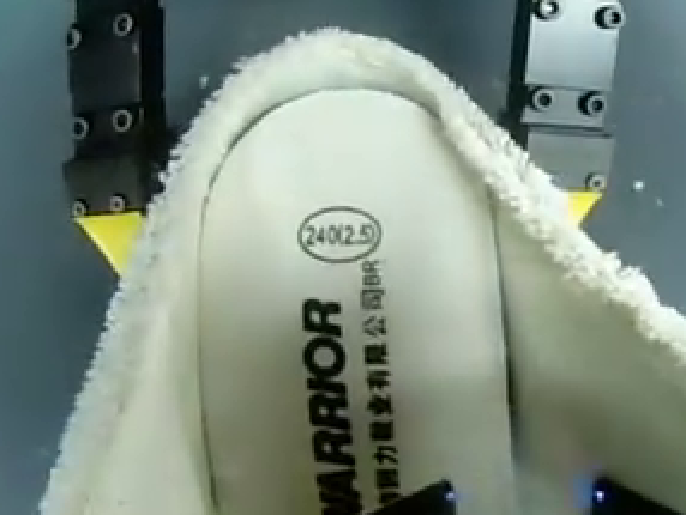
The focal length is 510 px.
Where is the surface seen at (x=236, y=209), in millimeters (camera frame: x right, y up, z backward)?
(-24, 10, -109)

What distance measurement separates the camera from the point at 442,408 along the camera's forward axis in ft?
0.335

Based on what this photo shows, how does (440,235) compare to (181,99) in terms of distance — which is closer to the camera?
(440,235)

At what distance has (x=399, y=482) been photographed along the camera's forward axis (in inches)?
4.00

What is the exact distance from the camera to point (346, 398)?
104 mm

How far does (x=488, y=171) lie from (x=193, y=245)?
62 millimetres

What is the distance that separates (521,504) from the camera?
99 millimetres

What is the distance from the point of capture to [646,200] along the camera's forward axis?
0.148 meters

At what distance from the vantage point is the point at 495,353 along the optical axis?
0.334 feet

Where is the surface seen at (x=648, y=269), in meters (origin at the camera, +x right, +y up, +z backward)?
(0.097, -0.003, -0.141)

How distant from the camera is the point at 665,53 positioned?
168 mm

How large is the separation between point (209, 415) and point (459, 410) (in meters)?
0.055

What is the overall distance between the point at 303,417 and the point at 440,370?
0.102 feet

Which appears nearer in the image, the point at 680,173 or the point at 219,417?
the point at 219,417

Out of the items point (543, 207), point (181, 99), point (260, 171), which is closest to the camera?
point (543, 207)

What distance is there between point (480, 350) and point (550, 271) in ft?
0.078

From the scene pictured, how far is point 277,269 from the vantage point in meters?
0.108

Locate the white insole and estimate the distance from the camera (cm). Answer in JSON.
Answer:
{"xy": [310, 367], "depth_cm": 10.6}
